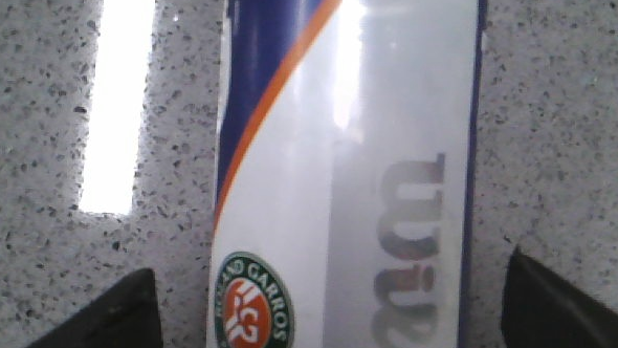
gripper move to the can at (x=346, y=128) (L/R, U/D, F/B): 0 cm right, 4 cm up and 1 cm back
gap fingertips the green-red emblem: 2 cm
